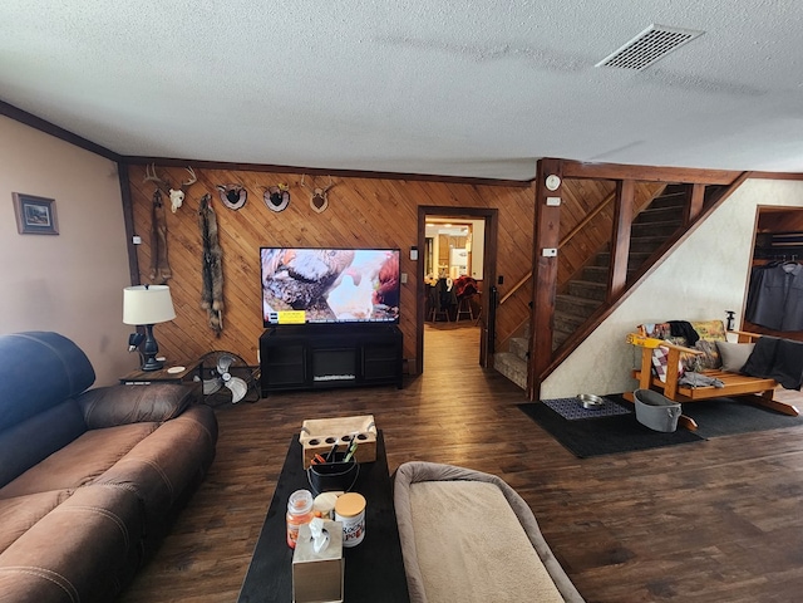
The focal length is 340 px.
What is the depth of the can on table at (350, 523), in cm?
118.7
